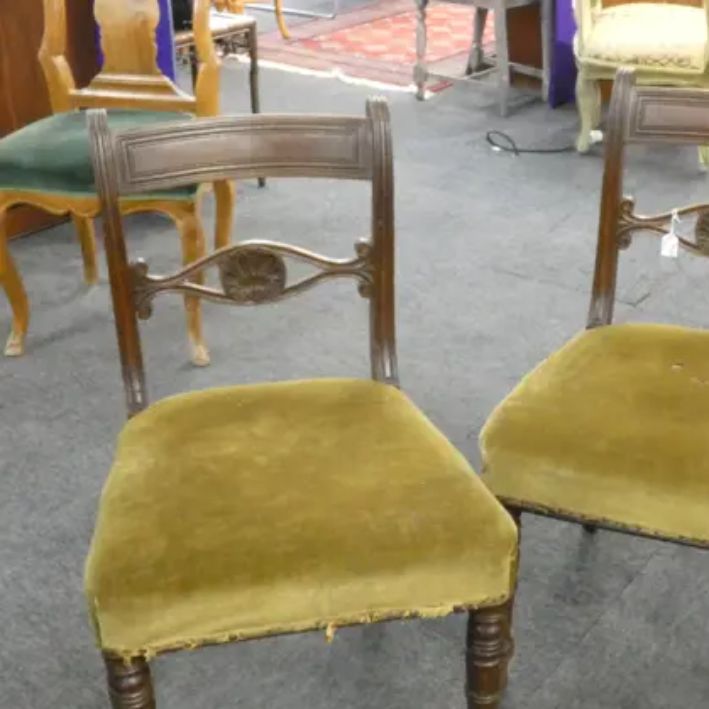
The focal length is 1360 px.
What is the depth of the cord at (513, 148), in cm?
463.8
